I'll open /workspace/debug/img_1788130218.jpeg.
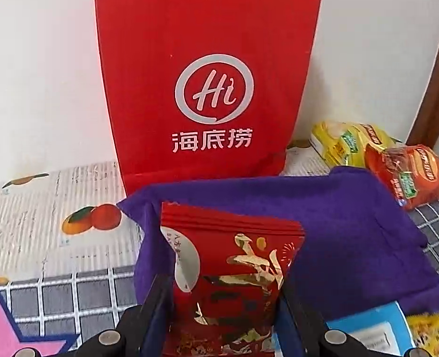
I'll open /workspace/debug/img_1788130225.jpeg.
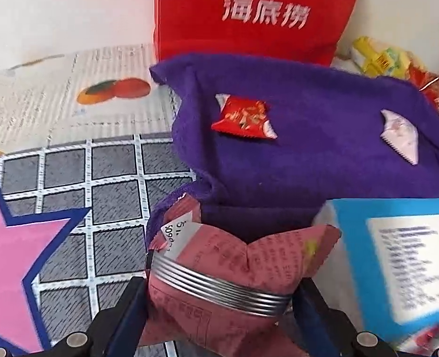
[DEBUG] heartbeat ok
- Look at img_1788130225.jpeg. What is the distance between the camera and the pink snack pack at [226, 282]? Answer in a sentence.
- The pink snack pack at [226, 282] appears at a camera distance of 3.8 in.
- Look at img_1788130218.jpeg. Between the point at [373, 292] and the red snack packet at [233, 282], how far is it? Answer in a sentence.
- A string stretched from the red snack packet at [233, 282] to the point at [373, 292] would measure 11.0 in.
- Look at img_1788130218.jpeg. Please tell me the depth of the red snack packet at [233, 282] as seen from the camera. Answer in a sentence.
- The red snack packet at [233, 282] appears at a camera distance of 3.7 in.
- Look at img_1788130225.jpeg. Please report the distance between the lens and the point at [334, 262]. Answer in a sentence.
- The estimated depth of the point at [334, 262] from the camera is 5.9 in.
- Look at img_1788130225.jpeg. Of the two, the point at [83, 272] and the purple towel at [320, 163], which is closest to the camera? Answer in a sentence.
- Between the point at [83, 272] and the purple towel at [320, 163], the one more in the foreground is the point at [83, 272].
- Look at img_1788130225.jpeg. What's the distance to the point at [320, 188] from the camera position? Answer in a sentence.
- The point at [320, 188] lies at roughly 9.3 in from the camera.
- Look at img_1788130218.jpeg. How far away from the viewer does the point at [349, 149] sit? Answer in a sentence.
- The point at [349, 149] is at a depth of 17.1 in.
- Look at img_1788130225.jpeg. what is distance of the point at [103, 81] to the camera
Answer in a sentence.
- The point at [103, 81] has a depth from the camera of 12.2 in.
